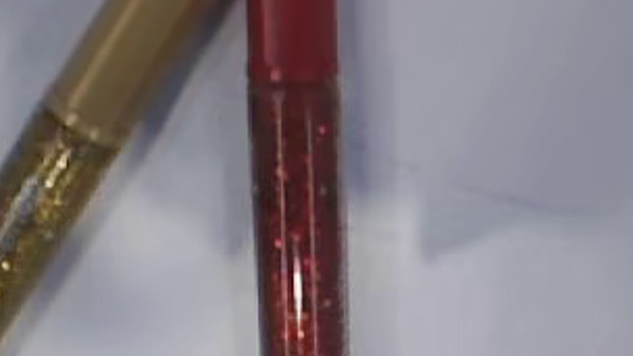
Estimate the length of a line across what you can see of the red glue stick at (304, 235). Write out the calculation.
True size ≈ 1.4 cm
Opposite edges: (254, 237), (341, 234)
Size in the image = √((341 - 254)² + (237 - 234)²) = 87 px
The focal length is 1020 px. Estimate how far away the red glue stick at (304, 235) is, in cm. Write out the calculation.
Distance from the camera = focal length · true size / size in the image = 1020 · 1.4 / 87 = 16.4 cm
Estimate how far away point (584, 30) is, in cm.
15.5
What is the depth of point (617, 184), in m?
0.162
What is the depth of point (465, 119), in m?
0.161
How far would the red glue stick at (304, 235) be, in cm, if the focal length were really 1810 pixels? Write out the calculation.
Distance from the camera = focal length · true size / size in the image = 1810 · 1.4 / 87 = 29.1 cm
